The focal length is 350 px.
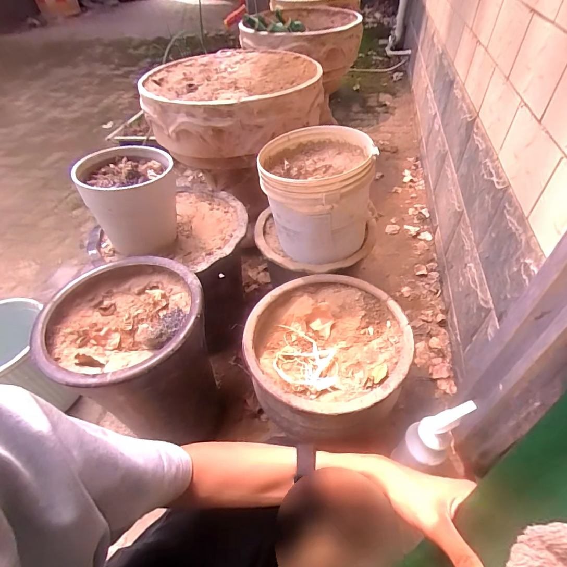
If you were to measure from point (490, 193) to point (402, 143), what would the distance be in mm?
1354

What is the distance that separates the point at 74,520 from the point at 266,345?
488 mm

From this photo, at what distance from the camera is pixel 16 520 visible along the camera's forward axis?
0.242 metres

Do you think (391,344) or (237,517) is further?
(391,344)

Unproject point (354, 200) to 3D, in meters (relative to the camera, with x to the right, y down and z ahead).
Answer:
(0.147, -0.171, 0.719)

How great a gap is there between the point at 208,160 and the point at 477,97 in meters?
0.807

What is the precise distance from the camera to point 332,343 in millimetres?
730

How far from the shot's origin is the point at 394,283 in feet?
4.043

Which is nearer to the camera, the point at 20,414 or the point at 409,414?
the point at 20,414

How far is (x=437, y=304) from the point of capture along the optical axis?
1141mm

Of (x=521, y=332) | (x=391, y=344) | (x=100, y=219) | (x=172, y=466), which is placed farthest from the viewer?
(x=100, y=219)

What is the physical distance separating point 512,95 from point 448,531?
900 millimetres

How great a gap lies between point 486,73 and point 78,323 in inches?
47.37

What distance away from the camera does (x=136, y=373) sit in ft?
1.699

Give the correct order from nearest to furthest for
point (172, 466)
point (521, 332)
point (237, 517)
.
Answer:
point (172, 466) → point (237, 517) → point (521, 332)

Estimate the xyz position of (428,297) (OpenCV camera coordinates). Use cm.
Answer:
(48.5, 4.8, 116.3)

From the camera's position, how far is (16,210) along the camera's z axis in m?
1.585

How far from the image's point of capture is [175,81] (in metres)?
1.116

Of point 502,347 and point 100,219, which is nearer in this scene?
point 502,347

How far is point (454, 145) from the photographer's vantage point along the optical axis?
4.016 ft

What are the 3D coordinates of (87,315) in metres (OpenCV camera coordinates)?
(-0.368, 0.059, 0.654)

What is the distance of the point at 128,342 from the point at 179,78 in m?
0.910

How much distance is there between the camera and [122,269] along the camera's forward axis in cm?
71.3
